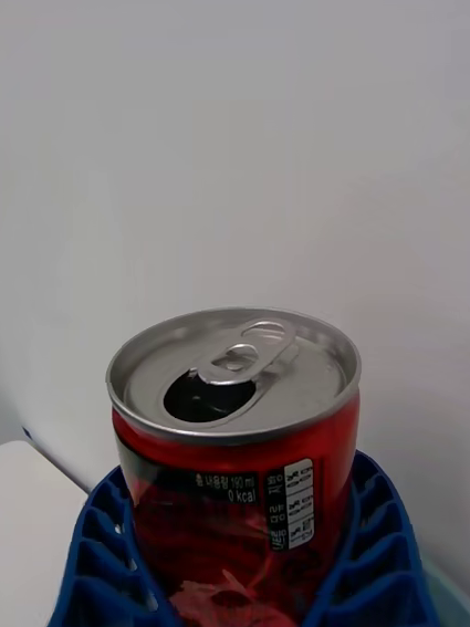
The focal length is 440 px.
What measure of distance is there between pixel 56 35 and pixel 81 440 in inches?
16.63

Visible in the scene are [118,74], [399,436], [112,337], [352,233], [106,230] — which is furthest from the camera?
[112,337]

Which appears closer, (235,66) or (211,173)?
(235,66)

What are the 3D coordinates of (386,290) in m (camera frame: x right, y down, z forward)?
(0.057, -0.009, 0.164)

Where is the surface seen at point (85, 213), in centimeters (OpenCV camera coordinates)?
(-10.0, -6.7, 29.2)

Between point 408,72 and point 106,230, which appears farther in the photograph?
point 106,230

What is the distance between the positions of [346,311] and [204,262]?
0.274 feet

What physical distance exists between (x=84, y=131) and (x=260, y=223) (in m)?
0.134

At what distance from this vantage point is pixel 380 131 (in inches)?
5.55

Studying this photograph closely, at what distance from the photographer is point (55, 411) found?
0.538 metres

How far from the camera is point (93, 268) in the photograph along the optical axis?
1.036 ft

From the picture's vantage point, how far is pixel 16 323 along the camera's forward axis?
1.649 ft

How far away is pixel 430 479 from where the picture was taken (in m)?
0.185

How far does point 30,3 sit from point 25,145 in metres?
0.095

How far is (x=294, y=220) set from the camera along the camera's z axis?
179 millimetres

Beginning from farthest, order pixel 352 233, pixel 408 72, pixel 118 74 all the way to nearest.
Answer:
pixel 118 74, pixel 352 233, pixel 408 72

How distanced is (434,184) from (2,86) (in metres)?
0.298

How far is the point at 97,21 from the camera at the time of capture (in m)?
0.209

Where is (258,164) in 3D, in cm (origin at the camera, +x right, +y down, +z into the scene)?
(1.0, -6.2, 18.0)

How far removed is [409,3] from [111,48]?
147 millimetres

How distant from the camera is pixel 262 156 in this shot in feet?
0.580

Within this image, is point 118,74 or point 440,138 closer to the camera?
point 440,138

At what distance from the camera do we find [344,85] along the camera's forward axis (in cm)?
14.3
